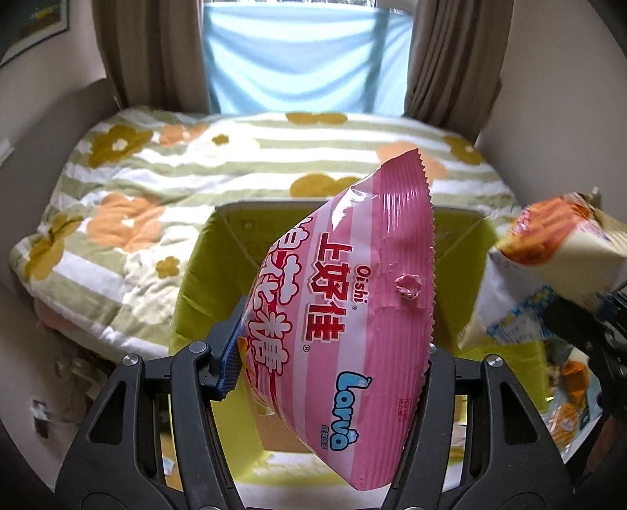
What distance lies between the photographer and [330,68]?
1.065 metres

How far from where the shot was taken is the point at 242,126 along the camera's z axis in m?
0.878

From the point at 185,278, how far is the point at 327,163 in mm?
692

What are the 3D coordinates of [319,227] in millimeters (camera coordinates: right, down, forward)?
(3, -5, 96)

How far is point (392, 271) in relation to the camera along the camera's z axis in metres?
0.078

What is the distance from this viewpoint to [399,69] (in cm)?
105.3

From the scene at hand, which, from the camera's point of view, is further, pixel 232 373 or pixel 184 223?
pixel 184 223

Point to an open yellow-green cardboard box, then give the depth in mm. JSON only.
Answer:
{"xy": [204, 267], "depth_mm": 194}

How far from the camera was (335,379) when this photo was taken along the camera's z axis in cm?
6.7

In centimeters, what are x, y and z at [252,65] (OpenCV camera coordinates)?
(-31.8, -92.9, 101.1)

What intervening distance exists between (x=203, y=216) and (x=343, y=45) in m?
1.112

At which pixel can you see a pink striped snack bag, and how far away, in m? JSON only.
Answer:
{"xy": [345, 314], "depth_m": 0.077}

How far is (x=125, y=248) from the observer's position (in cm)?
49.6

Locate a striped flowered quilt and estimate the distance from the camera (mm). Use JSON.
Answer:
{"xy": [157, 188], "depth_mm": 656}

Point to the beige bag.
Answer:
(549, 251)

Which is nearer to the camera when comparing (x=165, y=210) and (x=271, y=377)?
(x=271, y=377)

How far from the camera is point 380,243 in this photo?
0.083 m

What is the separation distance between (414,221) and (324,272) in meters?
0.037

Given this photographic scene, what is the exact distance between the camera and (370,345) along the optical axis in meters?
0.068

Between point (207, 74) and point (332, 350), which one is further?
point (207, 74)

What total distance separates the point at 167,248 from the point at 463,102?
1.516 meters
